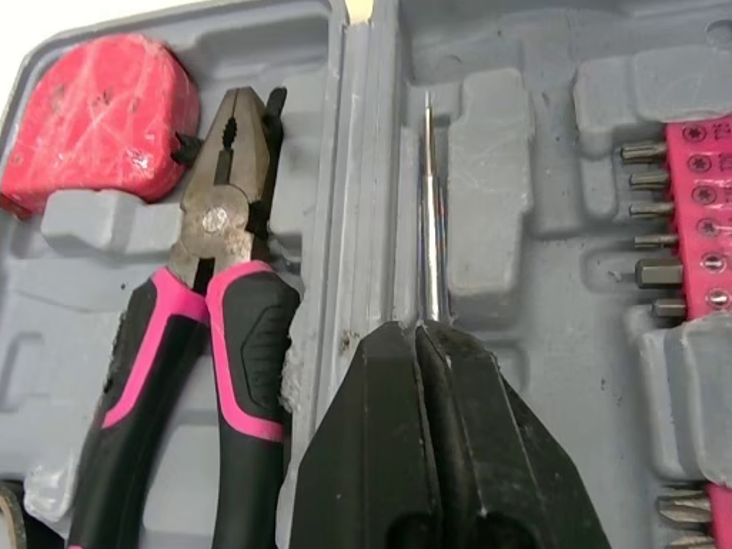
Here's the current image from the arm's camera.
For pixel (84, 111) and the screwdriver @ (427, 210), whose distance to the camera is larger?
pixel (84, 111)

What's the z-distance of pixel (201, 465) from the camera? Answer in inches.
5.4 in

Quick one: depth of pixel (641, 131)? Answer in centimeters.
13.0 cm

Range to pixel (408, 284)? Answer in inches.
5.1 in

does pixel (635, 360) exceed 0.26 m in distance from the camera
no

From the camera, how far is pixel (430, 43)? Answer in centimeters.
17.1 cm

